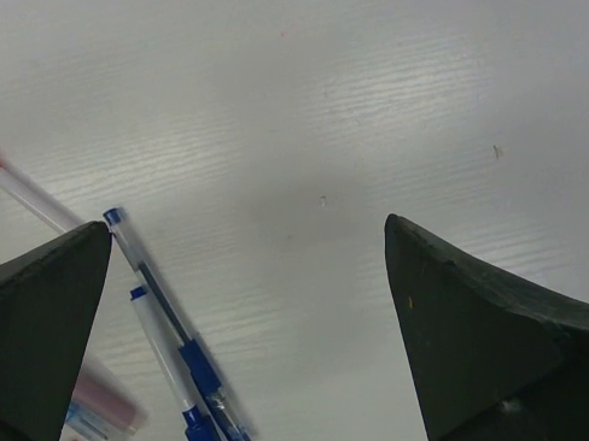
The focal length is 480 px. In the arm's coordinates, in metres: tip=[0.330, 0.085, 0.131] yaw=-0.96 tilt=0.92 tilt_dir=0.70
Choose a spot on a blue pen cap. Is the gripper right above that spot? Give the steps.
Blue pen cap: at (202, 434)
Spot straight below the gripper: (278, 212)
Gap right in the picture ≈ -0.042 m
Gap up in the picture ≈ -0.117 m
Picture right, in the arm's axes = (cos(yaw), sin(yaw)) = (cos(-0.96), sin(-0.96)) = (0.574, -0.819)
Picture up, in the arm's axes = (-sin(yaw), cos(yaw)) = (0.819, 0.574)
Move = gap right × picture right + gap up × picture up = -0.042 × (0.574, -0.819) + (-0.117) × (0.819, 0.574) = (-0.120, -0.033) m
Target = tip + move = (0.330, 0.085) + (-0.120, -0.033) = (0.210, 0.052) m
Length of the move = √((-0.120)² + (-0.033)²) = 0.124 m
Lined up (within 0.02 m)? 0.124 ≥ 0.02, so no
